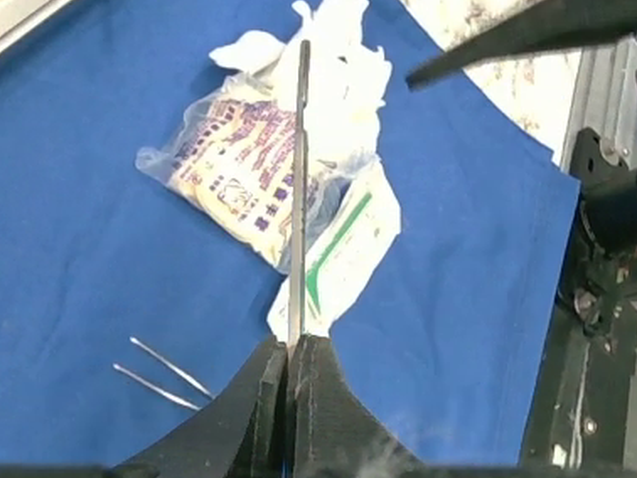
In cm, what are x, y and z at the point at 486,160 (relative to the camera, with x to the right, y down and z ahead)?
(13.0, -6.1, 51.6)

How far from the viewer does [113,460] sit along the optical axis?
28.8 cm

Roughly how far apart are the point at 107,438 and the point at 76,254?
3.40 inches

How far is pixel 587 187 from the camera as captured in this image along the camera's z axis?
0.579 meters

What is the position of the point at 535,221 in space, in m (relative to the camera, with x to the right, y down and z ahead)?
(0.173, -0.014, 0.527)

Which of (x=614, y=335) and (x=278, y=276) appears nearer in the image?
(x=278, y=276)

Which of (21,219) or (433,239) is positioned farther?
(433,239)

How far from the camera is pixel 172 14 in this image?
390 mm

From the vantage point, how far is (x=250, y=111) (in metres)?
0.354

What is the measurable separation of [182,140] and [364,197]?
11.4 centimetres

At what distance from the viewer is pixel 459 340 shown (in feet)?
1.445

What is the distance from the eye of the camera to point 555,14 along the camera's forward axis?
168 mm

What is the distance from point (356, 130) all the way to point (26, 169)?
0.180 m

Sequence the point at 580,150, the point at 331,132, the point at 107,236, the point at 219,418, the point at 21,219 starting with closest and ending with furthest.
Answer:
the point at 219,418 → the point at 21,219 → the point at 107,236 → the point at 331,132 → the point at 580,150

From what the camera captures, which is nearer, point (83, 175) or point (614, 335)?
point (83, 175)

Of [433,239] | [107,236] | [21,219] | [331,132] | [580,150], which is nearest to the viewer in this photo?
[21,219]

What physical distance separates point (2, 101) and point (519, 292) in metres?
0.365

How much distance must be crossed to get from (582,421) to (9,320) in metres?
0.408

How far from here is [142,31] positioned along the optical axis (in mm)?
374

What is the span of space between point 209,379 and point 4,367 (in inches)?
3.71

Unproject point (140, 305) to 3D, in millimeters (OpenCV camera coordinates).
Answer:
(-86, 32, 319)

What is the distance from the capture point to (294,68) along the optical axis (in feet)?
1.238

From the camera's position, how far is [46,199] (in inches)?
12.33
